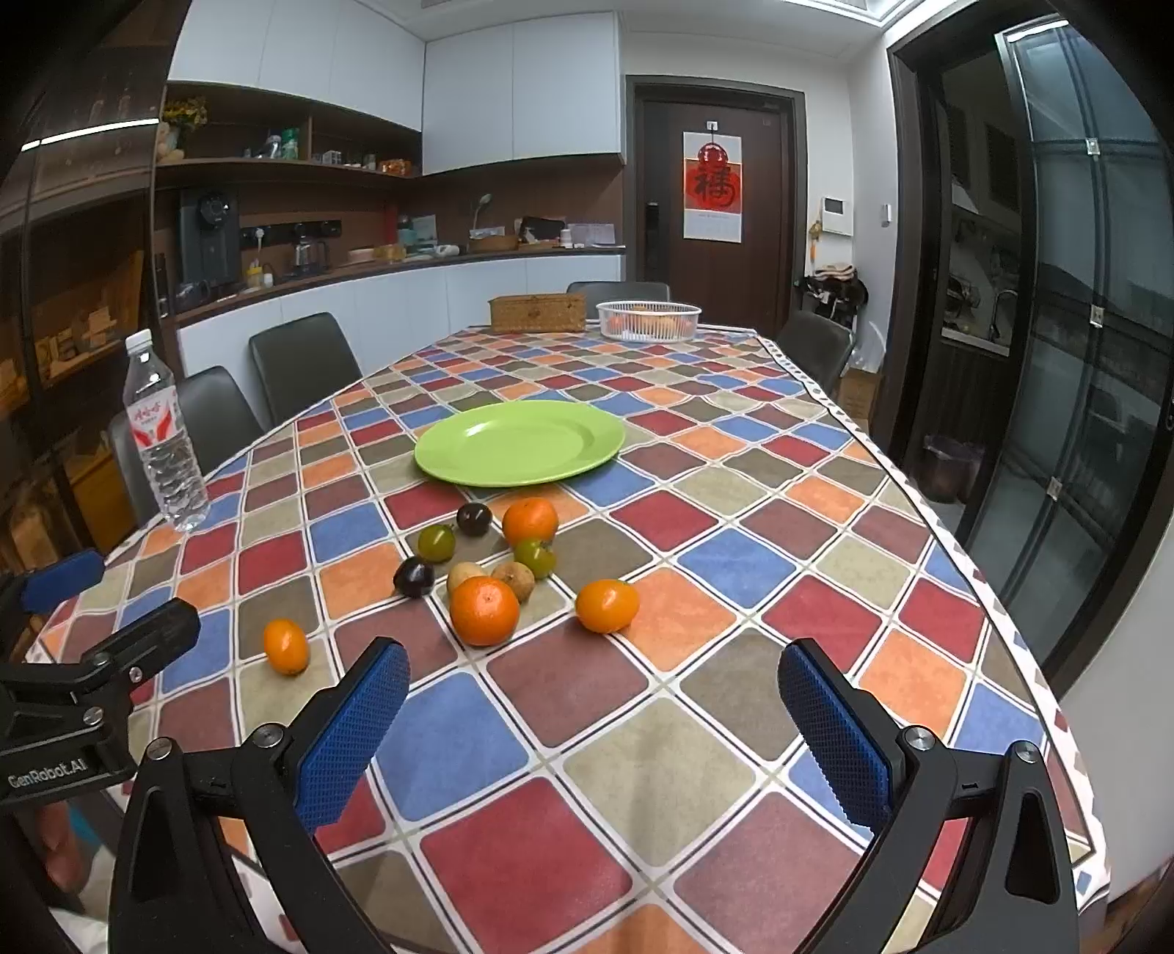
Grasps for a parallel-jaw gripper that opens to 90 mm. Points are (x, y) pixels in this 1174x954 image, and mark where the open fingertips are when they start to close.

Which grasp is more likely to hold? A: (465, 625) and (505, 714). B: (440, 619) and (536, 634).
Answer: B

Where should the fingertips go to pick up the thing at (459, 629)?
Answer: [[438, 636], [538, 615]]

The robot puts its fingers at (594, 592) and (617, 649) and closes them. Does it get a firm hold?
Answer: Yes

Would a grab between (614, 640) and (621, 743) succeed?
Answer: No

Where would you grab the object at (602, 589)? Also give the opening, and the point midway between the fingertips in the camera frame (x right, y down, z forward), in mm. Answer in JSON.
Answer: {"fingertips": [[545, 647], [670, 600]], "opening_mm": 81, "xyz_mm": [10, 67, 254]}

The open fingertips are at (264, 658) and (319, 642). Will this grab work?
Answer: Yes

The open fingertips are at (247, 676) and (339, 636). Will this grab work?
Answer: Yes

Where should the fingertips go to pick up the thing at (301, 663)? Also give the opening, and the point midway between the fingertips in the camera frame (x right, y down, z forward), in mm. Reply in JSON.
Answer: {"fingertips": [[260, 677], [324, 636]], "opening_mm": 52, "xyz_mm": [-183, 91, 218]}

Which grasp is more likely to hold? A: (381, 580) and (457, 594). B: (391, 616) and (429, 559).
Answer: A

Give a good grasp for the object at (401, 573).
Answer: [[382, 597], [451, 576]]

